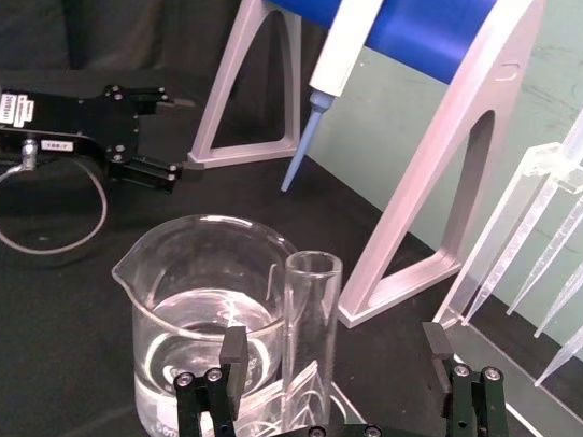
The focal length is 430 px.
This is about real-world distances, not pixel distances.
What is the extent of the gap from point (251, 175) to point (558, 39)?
18.75 inches

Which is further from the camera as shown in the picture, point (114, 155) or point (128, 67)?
point (128, 67)

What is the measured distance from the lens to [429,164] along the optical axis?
0.982ft

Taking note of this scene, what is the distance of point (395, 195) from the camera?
0.322m

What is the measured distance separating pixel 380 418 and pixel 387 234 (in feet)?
0.439

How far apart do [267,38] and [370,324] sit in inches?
26.90

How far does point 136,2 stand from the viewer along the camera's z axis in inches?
27.72

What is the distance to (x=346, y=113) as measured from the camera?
3.047 ft

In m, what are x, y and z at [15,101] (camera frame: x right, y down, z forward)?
(-0.208, -0.088, 0.319)

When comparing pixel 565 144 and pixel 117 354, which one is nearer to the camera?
pixel 565 144

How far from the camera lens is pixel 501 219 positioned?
0.982ft

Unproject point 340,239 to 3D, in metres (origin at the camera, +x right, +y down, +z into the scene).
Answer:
(0.056, 0.024, 0.480)

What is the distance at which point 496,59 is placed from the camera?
0.267 meters

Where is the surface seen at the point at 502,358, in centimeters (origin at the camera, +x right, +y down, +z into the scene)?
(18.3, 12.2, 36.3)

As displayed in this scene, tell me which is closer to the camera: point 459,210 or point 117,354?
point 117,354

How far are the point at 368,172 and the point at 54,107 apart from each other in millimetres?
704

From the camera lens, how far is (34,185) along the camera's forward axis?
0.440m

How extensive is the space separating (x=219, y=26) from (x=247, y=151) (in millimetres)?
352

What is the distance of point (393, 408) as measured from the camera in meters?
0.312

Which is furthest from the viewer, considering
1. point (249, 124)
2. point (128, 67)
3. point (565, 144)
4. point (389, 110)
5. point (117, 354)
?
point (389, 110)

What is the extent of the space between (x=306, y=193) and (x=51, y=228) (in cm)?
28.6

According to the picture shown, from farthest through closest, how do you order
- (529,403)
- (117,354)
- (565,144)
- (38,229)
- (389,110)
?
(389,110) → (38,229) → (529,403) → (117,354) → (565,144)

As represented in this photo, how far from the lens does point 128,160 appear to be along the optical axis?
334 mm
